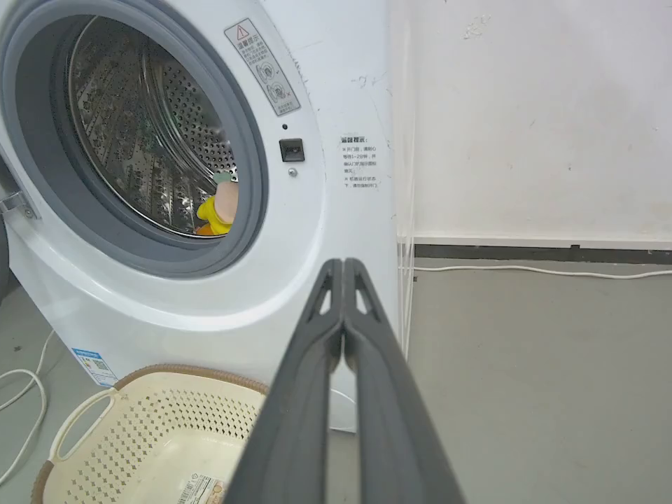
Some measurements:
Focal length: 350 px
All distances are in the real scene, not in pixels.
**How far does the point at [5, 197] sit from the point at [26, 230]?**
Close to 0.06m.

**What's the distance to the point at [218, 323] from the camera position?**
About 0.48m.

**Estimate the distance from the camera to the point at [477, 150].**
Looks like 0.77m.

**How far is the point at [426, 335] away from the point at [218, 323]?**
Approximately 0.44m.

